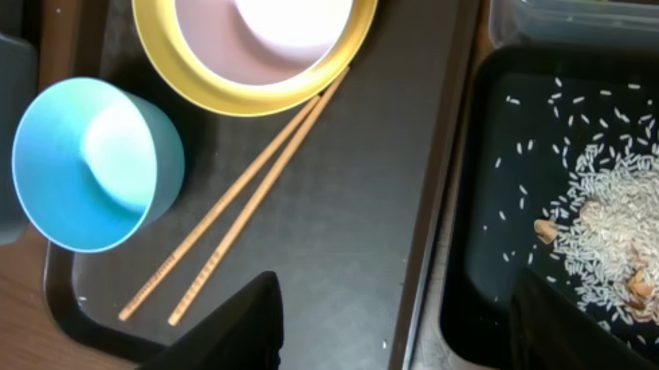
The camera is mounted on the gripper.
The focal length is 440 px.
200 mm of clearance, enough for the light blue bowl at 98,149?
Options: No | Yes
Answer:
Yes
how far apart the yellow plate at 228,98 and the light blue bowl at 98,149
Options: 129 mm | 198 mm | 466 mm | 304 mm
Answer:
129 mm
